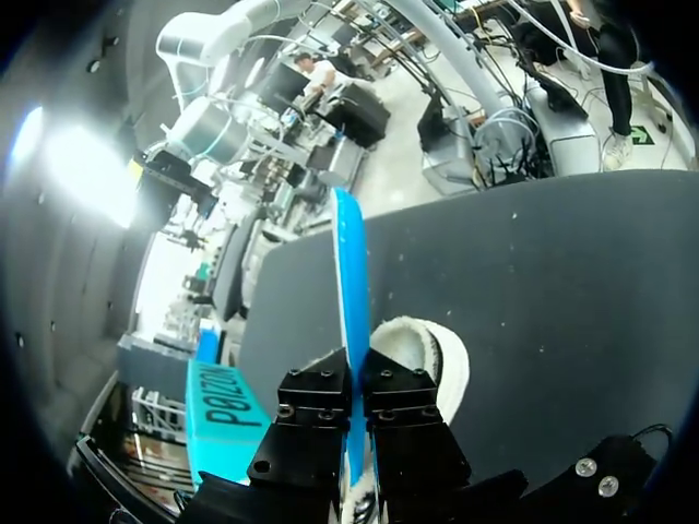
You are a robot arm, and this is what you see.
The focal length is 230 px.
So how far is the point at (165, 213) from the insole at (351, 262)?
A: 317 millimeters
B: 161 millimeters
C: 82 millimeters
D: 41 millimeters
A
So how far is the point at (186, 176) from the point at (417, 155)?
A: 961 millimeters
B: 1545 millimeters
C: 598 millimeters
B
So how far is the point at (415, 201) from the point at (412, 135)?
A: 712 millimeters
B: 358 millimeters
A
